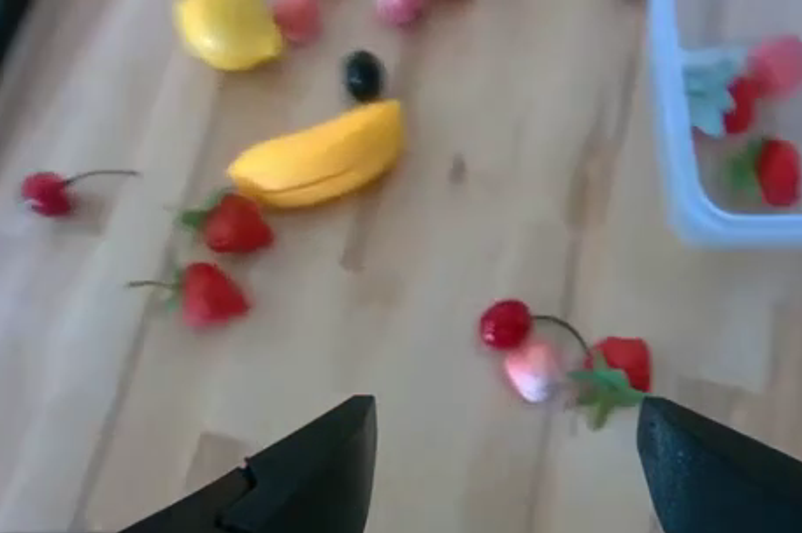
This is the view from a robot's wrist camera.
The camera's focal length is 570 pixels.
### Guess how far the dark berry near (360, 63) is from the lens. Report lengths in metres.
That's 0.301m.

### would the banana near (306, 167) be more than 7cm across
no

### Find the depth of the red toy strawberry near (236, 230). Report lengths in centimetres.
The depth is 27.9cm.

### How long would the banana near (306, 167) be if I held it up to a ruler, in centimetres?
About 8.9cm, I think.

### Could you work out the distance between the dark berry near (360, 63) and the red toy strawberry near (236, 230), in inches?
Close to 4.4in.

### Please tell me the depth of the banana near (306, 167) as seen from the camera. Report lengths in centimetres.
The banana near (306, 167) sits about 27.8cm away.

